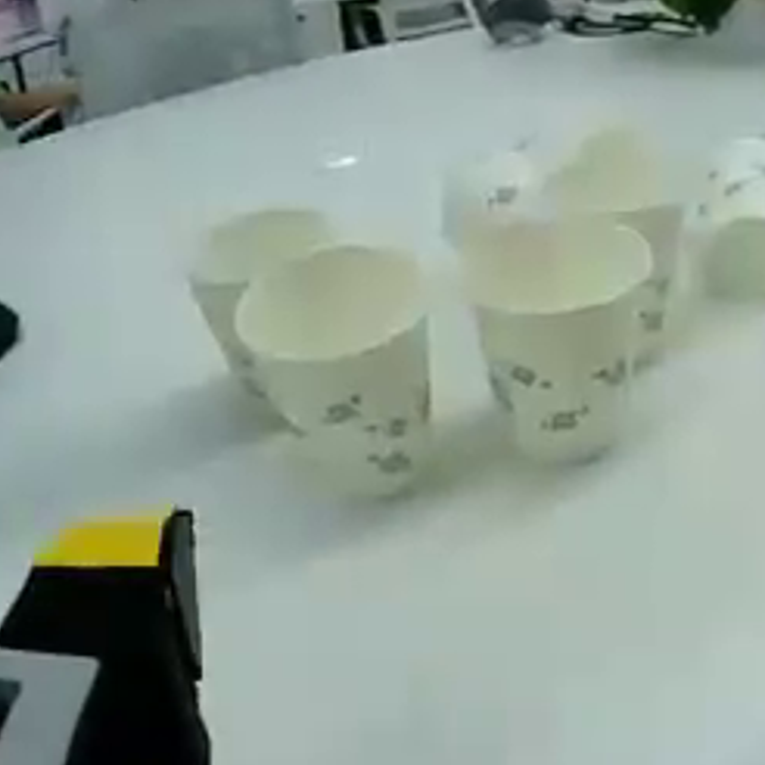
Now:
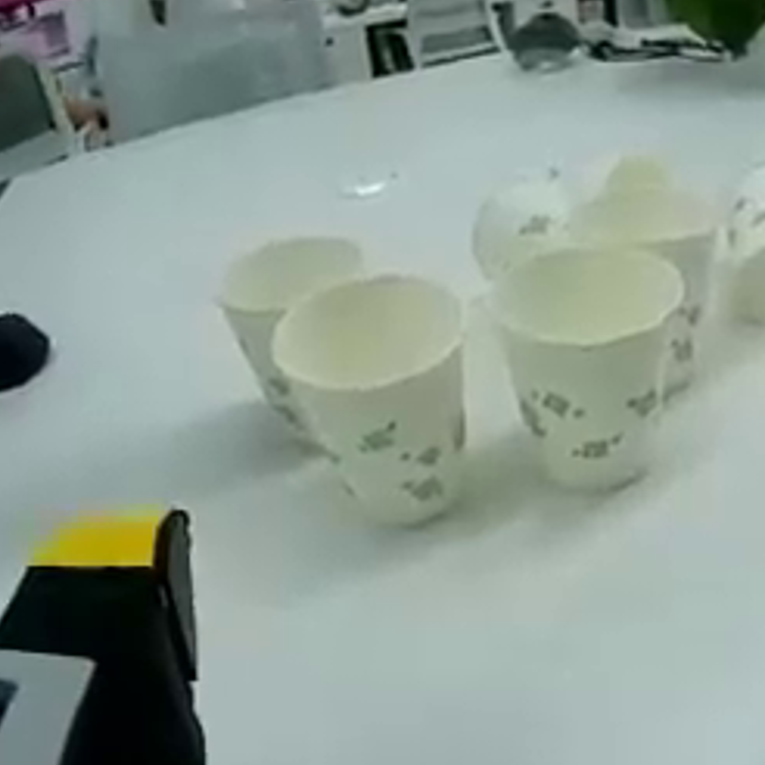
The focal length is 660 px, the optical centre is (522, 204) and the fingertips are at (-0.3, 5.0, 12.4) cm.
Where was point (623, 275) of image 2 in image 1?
[591, 246]
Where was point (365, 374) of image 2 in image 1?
[330, 345]
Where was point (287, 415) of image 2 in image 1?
[252, 388]
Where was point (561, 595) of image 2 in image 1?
[532, 568]
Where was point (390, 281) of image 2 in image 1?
[355, 252]
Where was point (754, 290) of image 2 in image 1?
[724, 261]
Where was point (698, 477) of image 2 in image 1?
[669, 448]
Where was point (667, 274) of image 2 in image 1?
[636, 245]
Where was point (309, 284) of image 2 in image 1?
[274, 256]
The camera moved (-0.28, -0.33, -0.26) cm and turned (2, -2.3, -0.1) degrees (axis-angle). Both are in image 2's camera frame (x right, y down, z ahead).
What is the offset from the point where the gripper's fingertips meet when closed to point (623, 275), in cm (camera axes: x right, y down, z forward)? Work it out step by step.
Match in image 1: (591, 246)
Lens distortion: small
With the camera's turn undone = (591, 246) rotated by (-2, 2.3, 0.1) degrees = (618, 270)
Shift in x = 618 − 623 = -5 px, too small to triangulate
Depth by eye ≈ 26.7 cm
Right of the camera = (x − centre x) × depth ÷ focal length = (623 − 522) × 26.7 ÷ 660 = 4.1 cm
Down from the camera = (y − centre y) × depth ÷ focal length = (275 − 204) × 26.7 ÷ 660 = 2.9 cm
From the fingertips = (right, down, depth) − fingertips = (4.1, 2.9, 26.7) − (-0.3, 5.0, 12.4) = (4.4, -2.1, 14.3) cm
Would the fingertips close on that exact spot? no
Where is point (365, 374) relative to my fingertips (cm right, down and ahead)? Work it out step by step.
Match in image 1: (330, 345)
Lens distortion: small
With the camera's turn undone = (330, 345) rotated by (-2, 2.3, 0.1) degrees = (357, 367)
Shift in x = 357 − 365 = -8 px, too small to triangulate
Depth by eye ≈ 25.2 cm
Right of the camera ≈ -6.3 cm
Down from the camera ≈ 6.8 cm
From the fingertips = (right, down, depth) − fingertips = (-6.3, 6.8, 25.2) − (-0.3, 5.0, 12.4) = (-6.0, 1.8, 12.8) cm
Would the fingertips close on that exact spot? no
